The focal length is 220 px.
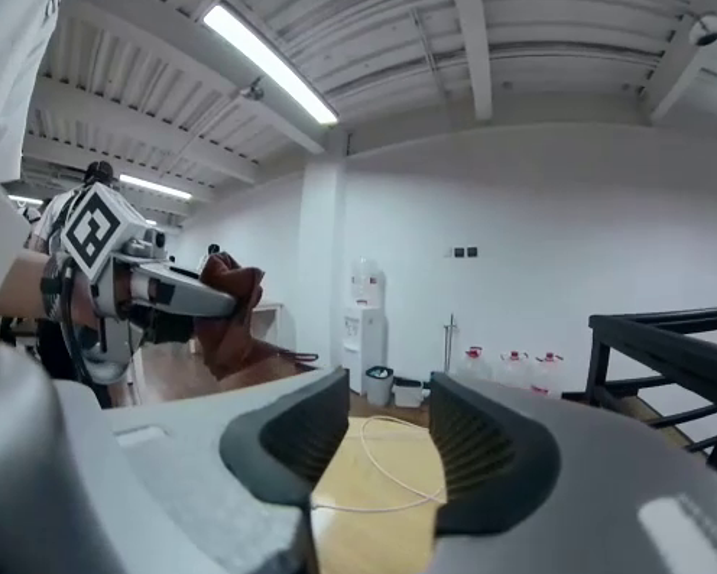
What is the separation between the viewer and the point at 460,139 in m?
1.662

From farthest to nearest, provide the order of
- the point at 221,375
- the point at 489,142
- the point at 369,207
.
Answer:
the point at 369,207 → the point at 489,142 → the point at 221,375

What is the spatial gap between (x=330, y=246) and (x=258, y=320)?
1782mm

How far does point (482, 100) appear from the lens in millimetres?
1273

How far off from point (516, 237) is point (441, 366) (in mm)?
1318

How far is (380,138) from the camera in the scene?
2064mm

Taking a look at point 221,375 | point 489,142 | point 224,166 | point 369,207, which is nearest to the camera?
point 221,375

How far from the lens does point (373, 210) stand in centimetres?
217.4

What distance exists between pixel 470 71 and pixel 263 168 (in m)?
3.159

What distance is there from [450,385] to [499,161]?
220.1 cm

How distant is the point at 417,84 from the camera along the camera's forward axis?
1469 millimetres

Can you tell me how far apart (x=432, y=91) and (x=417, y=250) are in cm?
157.0

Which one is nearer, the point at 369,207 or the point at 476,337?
the point at 476,337

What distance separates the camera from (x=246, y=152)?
2.763 m

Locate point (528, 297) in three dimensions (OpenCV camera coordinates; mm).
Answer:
(1371, 109, 1473)

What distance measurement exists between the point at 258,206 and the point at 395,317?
2693mm

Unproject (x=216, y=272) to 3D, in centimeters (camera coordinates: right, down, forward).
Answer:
(-14.4, -1.2, 20.5)

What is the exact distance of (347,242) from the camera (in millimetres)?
2340

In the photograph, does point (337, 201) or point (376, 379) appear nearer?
point (376, 379)

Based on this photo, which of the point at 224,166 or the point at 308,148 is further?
the point at 224,166

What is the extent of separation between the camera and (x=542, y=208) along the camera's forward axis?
137.4 centimetres

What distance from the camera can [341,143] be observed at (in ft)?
7.228

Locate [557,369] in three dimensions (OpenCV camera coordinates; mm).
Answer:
(1492, 679, 1243)
